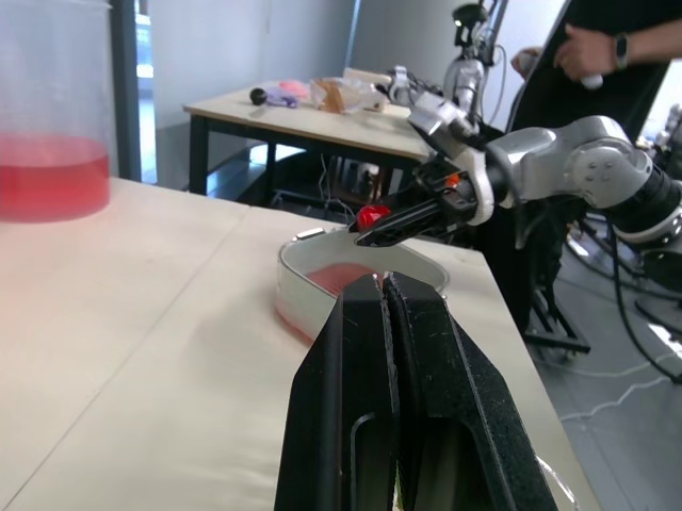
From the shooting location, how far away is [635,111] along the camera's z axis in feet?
2.944

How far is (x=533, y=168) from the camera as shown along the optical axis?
1.142 ft

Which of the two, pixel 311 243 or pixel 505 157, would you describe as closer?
pixel 505 157

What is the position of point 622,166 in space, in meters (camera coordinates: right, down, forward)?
(0.214, -0.068, 0.322)

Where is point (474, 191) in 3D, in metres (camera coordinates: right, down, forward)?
(0.106, -0.052, 0.345)

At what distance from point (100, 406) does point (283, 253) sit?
193 millimetres

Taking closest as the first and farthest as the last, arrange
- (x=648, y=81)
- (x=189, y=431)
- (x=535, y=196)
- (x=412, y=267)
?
(x=189, y=431)
(x=535, y=196)
(x=412, y=267)
(x=648, y=81)

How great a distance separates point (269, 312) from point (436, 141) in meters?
0.239

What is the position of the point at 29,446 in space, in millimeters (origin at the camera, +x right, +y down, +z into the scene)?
(-209, 127, 274)

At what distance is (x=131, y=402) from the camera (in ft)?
1.044

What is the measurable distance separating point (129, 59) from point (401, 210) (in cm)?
104.5

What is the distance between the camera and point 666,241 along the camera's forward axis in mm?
345

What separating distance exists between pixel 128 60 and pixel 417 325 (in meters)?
1.254

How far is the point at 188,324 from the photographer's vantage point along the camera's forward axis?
0.410 m

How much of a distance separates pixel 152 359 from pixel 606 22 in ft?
3.515

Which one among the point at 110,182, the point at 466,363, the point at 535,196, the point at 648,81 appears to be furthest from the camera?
the point at 648,81

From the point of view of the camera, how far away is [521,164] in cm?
35.0

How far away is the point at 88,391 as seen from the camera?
0.320 metres

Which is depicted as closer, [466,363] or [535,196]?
[466,363]

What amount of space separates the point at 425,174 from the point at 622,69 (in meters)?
0.815

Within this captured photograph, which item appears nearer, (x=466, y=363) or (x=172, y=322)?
(x=466, y=363)

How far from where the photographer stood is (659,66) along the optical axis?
88.8cm

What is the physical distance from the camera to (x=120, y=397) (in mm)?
320
